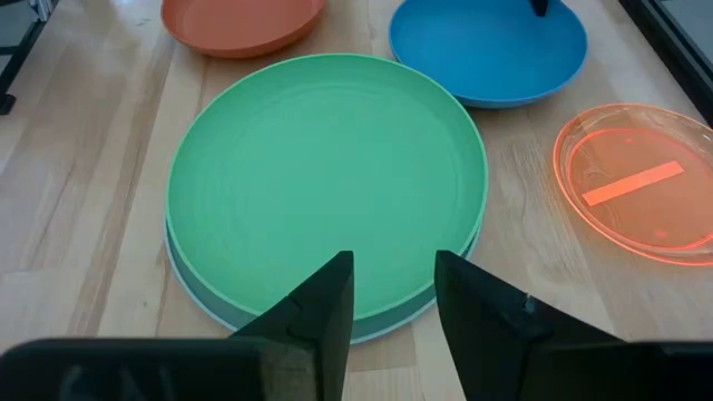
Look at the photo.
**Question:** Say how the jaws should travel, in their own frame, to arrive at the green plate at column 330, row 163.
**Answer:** left 3.6 centimetres, down 2.2 centimetres, forward 21.2 centimetres

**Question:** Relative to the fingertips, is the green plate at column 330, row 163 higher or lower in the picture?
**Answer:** higher

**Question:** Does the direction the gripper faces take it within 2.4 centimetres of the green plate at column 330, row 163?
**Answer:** no

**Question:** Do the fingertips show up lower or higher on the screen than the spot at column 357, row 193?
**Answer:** lower

